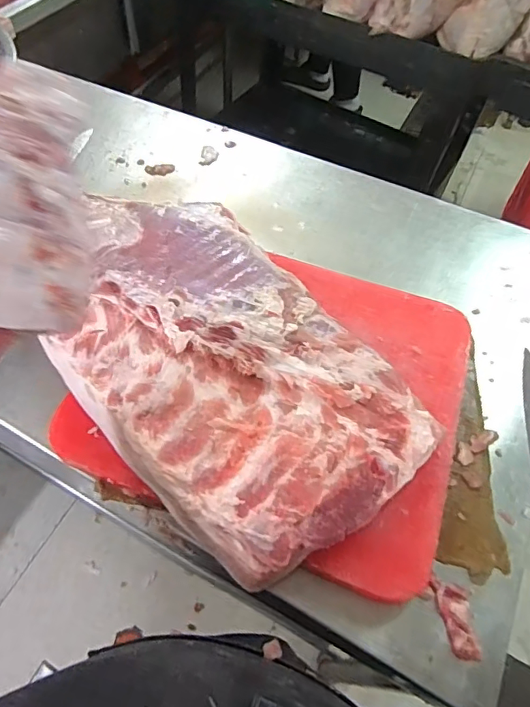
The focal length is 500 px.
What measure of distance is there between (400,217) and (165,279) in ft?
1.233

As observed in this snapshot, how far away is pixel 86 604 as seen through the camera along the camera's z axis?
1.309 metres

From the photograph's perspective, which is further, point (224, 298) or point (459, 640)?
point (224, 298)

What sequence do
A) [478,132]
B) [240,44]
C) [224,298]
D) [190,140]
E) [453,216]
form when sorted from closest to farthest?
[224,298]
[453,216]
[190,140]
[240,44]
[478,132]

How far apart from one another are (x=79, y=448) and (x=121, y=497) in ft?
0.214

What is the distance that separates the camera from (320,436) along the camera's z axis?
0.480 metres

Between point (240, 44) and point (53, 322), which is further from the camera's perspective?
point (240, 44)

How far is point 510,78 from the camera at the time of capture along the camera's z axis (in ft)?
3.840

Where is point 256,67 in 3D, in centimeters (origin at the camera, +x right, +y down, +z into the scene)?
(-3.8, -123.1, 203.6)

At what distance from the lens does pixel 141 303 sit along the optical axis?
0.551 metres

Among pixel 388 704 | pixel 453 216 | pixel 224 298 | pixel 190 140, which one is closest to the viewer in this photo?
pixel 224 298

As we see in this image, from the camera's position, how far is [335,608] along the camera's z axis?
0.499 m

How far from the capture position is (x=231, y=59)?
1.988 meters

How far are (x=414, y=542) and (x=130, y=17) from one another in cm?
159.4

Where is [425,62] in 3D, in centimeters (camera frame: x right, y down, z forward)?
(40.4, -73.2, 121.0)

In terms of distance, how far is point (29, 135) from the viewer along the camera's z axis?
1.218ft

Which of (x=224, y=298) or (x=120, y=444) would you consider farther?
(x=224, y=298)

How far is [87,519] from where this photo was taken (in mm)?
1366

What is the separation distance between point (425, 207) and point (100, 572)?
1.187m

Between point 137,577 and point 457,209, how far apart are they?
3.835 feet

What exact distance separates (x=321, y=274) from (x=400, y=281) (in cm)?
11.8

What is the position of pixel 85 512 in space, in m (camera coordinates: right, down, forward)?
(-0.489, 0.426, 1.369)

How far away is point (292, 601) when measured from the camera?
0.507 metres
